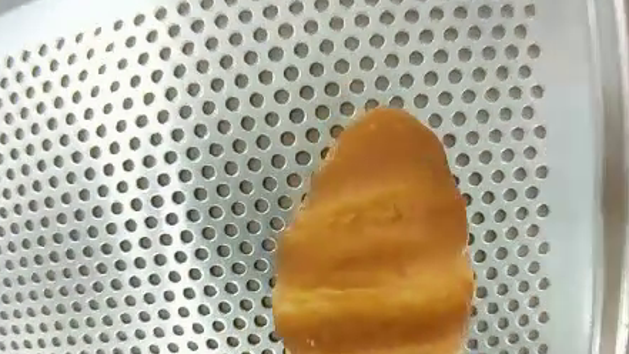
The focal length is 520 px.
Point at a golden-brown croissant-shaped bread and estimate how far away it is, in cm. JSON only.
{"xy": [374, 284], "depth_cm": 11.1}
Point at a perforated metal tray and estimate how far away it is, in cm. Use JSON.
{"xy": [124, 117], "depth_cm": 16.0}
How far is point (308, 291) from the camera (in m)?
0.115
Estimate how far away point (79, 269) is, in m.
0.177
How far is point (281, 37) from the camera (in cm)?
15.6
